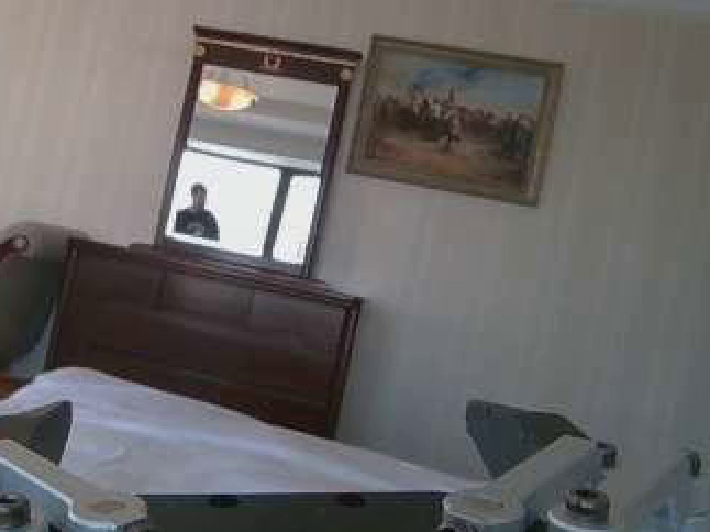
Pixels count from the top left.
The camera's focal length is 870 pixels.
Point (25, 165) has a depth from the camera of 3.7 meters.
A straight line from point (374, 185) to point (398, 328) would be 0.6 meters long.
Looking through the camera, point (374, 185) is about 3.7 meters away.
